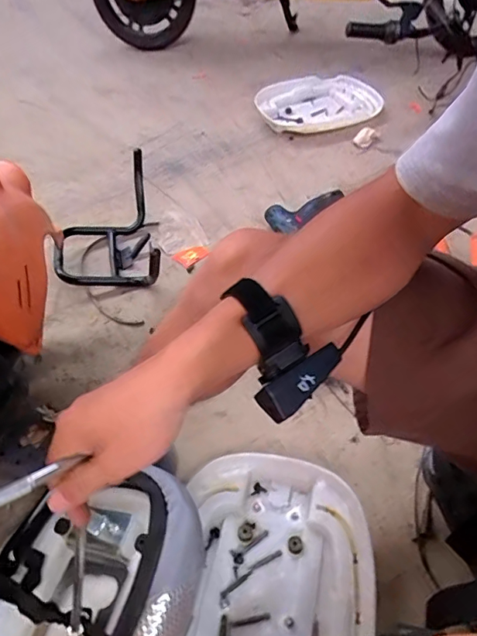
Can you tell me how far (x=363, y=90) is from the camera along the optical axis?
55.33 inches

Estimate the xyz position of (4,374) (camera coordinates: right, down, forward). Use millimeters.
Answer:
(-286, 68, 557)

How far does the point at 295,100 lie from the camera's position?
143.0 cm

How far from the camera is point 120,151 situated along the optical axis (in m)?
1.339

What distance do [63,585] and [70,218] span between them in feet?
2.713

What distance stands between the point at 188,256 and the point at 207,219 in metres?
0.134

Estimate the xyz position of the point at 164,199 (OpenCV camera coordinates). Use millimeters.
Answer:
(-188, -302, 1159)

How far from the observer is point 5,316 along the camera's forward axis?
1.705 feet

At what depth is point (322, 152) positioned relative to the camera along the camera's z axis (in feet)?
4.136

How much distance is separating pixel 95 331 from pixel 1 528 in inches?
14.65

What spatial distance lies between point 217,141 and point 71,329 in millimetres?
751

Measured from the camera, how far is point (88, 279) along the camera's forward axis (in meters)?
0.933

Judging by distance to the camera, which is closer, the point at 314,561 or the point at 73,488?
the point at 73,488

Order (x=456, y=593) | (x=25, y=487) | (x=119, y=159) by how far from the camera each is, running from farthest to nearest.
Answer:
(x=119, y=159)
(x=456, y=593)
(x=25, y=487)

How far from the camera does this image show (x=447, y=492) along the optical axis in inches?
24.36

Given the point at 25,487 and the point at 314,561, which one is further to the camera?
the point at 314,561

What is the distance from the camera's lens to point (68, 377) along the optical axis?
827 millimetres

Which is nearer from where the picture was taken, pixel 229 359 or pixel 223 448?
pixel 229 359

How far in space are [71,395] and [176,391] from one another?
588mm

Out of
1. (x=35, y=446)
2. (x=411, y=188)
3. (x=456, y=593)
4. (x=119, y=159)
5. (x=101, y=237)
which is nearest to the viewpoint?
(x=411, y=188)

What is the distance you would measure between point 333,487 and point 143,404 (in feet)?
1.400

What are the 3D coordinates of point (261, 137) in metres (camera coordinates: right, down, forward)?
(0.067, -0.533, 1.346)

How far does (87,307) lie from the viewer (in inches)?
36.42
